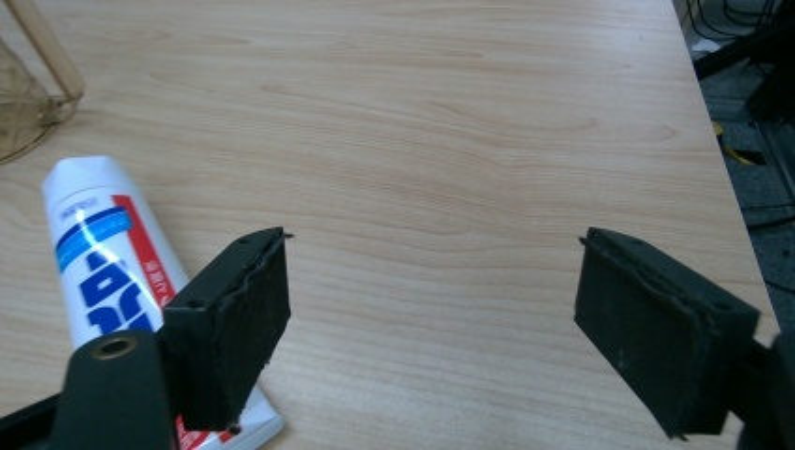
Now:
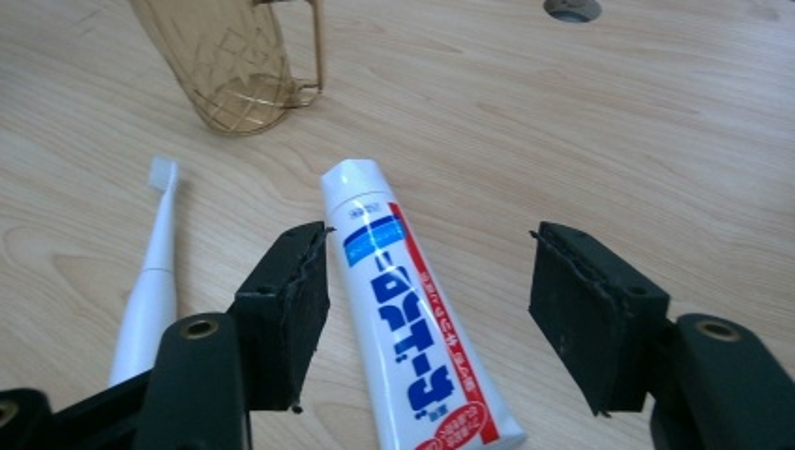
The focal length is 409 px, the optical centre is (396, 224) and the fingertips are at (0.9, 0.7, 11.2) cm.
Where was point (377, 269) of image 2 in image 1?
[88, 268]
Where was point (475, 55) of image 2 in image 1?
[264, 42]
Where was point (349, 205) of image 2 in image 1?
[61, 206]
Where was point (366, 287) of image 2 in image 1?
[74, 293]
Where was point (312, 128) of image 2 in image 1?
[75, 144]
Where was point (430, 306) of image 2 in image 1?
[154, 297]
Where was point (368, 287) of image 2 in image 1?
[76, 292]
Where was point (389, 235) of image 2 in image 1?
[106, 229]
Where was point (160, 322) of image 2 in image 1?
out of view
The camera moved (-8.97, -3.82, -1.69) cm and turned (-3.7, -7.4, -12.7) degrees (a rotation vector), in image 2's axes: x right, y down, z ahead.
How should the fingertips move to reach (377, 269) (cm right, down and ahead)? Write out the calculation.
Same point in image 1: (88, 268)
Lens distortion: small
Corrected for the turn = (88, 268) rotated by (3.7, 7.4, 12.7) degrees = (164, 182)
Shift in x = 164 - 377 = -213 px
Pixels from centre = 164 - 396 = -232 px
Depth = (focal length * move right - pixels from centre * move ahead) / shift = (409 * (-8.97) - (-232) * (-1.69)) / (-213) = (-3668.73 - 392.08) / (-213) = -4060.81 / (-213) = 19.1 cm
Right of the camera = (x - centre x) * depth / focal length = (377 - 396) * 19.1 / 409 = -0.9 cm
Down from the camera = (y - centre y) * depth / focal length = (269 - 224) * 19.1 / 409 = 2.1 cm
From the fingertips = (right, down, depth) - fingertips = (-0.9, 2.1, 19.1) - (0.9, 0.7, 11.2) = (-1.8, 1.4, 7.9) cm
Between the fingers? no
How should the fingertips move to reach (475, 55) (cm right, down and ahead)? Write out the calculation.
Same point in image 1: (264, 42)
Lens distortion: small
Corrected for the turn = (264, 42) rotated by (3.7, 7.4, 12.7) degrees = (362, -4)
Shift in x = 362 - 475 = -113 px
Pixels from centre = 362 - 396 = -34 px
Depth = (focal length * move right - pixels from centre * move ahead) / shift = (409 * (-8.97) - (-34) * (-1.69)) / (-113) = (-3668.73 - 57.46) / (-113) = -3726.19 / (-113) = 33.0 cm
Right of the camera ~ 6.4 cm
Down from the camera ~ -13.8 cm
From the fingertips = (right, down, depth) - fingertips = (6.4, -13.8, 33.0) - (0.9, 0.7, 11.2) = (5.5, -14.5, 21.8) cm
Between the fingers? no
